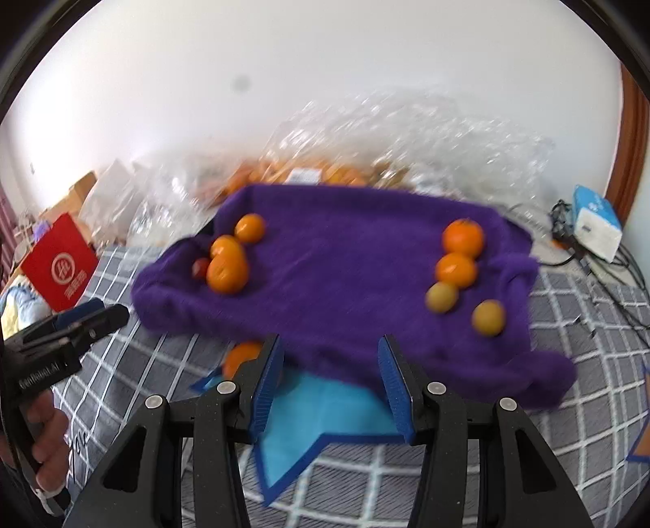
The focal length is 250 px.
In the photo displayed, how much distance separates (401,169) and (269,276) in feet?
0.711

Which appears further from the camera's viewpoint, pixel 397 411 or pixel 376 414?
pixel 376 414

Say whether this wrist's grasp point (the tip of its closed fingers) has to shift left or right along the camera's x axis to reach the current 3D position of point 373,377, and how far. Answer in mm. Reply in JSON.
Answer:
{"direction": "right", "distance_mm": 26}

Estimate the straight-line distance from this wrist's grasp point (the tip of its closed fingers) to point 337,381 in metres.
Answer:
0.048

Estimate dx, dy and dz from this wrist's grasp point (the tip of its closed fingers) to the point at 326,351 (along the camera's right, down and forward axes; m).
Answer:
(-0.004, 0.008, 0.016)

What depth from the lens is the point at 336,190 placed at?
0.953 ft

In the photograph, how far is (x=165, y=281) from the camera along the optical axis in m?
0.206

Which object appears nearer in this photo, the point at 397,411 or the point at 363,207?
the point at 397,411

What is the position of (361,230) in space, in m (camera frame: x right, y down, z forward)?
(0.035, -0.051, 0.275)

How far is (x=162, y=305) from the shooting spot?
186mm

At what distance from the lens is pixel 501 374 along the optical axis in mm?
114

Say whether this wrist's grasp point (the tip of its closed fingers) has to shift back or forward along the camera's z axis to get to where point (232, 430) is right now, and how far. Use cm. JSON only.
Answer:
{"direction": "back", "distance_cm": 6.9}

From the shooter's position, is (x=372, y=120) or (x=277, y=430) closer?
(x=277, y=430)

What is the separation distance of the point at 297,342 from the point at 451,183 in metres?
0.267

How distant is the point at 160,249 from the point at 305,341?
0.276 m

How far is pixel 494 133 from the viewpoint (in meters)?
0.244

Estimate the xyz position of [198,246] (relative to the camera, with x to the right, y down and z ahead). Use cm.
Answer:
(-14.5, -3.3, 24.8)

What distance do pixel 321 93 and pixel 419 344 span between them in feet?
1.296

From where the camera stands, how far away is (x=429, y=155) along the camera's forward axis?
29.9 cm

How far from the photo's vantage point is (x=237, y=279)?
212 millimetres

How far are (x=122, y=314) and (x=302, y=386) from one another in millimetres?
145

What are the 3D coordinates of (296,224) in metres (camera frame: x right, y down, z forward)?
(-0.040, -0.062, 0.296)

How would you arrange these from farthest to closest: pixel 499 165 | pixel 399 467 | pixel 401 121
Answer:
pixel 401 121, pixel 499 165, pixel 399 467

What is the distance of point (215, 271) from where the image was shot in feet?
0.687

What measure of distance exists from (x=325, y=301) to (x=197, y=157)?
34.1cm

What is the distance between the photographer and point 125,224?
1.412 feet

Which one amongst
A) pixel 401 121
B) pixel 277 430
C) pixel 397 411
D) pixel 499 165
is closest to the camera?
pixel 397 411
